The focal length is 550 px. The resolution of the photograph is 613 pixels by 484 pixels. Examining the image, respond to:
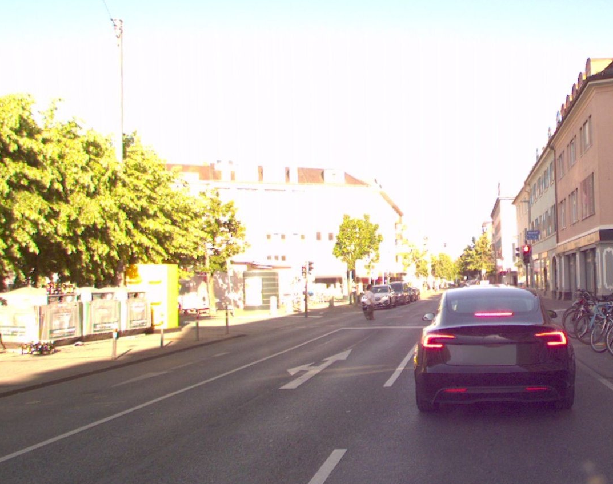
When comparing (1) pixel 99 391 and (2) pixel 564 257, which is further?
(2) pixel 564 257

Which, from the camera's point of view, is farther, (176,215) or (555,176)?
(555,176)

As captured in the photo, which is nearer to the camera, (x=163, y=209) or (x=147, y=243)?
(x=147, y=243)

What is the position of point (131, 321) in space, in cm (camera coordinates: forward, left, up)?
(1995, 517, -257)

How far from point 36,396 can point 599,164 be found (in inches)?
944

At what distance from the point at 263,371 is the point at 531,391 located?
20.1 feet

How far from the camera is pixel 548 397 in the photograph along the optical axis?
207 inches

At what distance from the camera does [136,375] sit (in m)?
11.9

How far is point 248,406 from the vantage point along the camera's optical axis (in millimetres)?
7366

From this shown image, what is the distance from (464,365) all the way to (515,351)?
1.90 feet

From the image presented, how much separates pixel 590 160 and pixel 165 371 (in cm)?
2338

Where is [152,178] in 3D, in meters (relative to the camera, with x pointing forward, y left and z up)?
(22.65, 5.09, 2.21)

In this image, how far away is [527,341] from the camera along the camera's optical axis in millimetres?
5372

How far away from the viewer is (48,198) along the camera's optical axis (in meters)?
18.7

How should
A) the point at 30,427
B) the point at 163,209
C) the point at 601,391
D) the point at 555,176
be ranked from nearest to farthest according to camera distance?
the point at 601,391
the point at 30,427
the point at 163,209
the point at 555,176

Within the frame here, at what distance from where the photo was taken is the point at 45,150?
17878mm

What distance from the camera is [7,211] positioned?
57.1 ft

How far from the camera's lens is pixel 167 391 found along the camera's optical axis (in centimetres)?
944

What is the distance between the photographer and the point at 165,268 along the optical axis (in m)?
21.8

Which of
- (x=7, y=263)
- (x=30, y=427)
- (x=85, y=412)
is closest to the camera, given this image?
(x=30, y=427)

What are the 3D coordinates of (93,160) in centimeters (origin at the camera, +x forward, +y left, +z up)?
(2095, 641, 253)

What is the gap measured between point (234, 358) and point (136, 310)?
7649 mm

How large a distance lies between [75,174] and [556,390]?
16.5 meters
